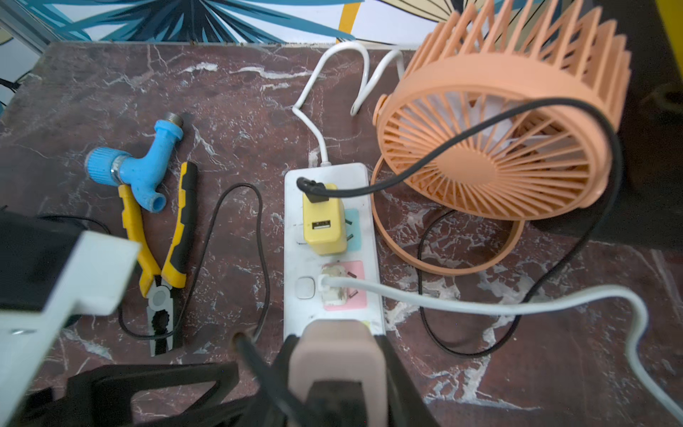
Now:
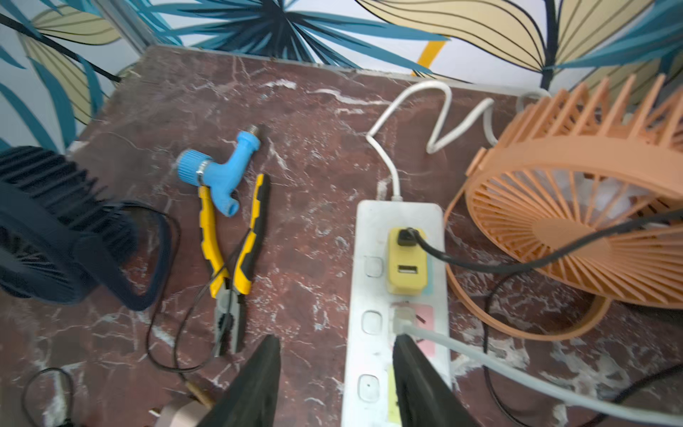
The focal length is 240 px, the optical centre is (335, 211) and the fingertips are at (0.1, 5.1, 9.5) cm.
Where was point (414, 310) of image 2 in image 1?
[345, 267]
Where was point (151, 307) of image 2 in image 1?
[78, 322]
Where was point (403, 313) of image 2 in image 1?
[332, 271]
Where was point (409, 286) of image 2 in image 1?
[322, 241]
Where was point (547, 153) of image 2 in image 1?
[438, 76]
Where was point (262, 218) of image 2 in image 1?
[190, 207]
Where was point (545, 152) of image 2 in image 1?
[437, 76]
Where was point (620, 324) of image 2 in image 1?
[534, 246]
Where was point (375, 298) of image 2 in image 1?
[307, 264]
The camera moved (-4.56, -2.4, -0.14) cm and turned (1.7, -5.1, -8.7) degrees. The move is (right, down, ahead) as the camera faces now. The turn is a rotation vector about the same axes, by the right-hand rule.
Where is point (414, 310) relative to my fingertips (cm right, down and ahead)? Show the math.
Match in image 1: (345, 267)
Lens distortion: small
Without the rotation = (345, 267) rotated by (-1.7, 5.1, 8.7) degrees = (357, 277)
Disparity in x = 357 - 414 = -57 px
Pixels from centre = 357 - 335 = 22 px
Depth = (focal length · move right - pixels from centre · move ahead) / disparity = (240 · (-4.56) - 22 · (-0.14)) / (-57) = (-1094.4 - (-3.08)) / (-57) = -1091.32 / (-57) = 19.1 cm
Right of the camera ≈ 6.3 cm
Down from the camera ≈ 7.4 cm
From the fingertips = (right, down, depth) - fingertips = (6.3, 7.4, 19.1) - (0.1, 5.1, 9.5) = (6.2, 2.3, 9.6) cm
Between the fingers? no
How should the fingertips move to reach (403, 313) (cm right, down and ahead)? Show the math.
Match in image 1: (332, 271)
Lens distortion: small
Without the rotation = (332, 271) rotated by (-1.7, 5.1, 8.7) degrees = (344, 279)
Disparity in x = 344 - 403 = -59 px
Pixels from centre = 344 - 335 = 9 px
Depth = (focal length · move right - pixels from centre · move ahead) / disparity = (240 · (-4.56) - 9 · (-0.14)) / (-59) = (-1094.4 - (-1.26)) / (-59) = -1093.14 / (-59) = 18.5 cm
Right of the camera ≈ 5.3 cm
Down from the camera ≈ 7.4 cm
From the fingertips = (right, down, depth) - fingertips = (5.3, 7.4, 18.5) - (0.1, 5.1, 9.5) = (5.2, 2.3, 9.0) cm
Between the fingers? no
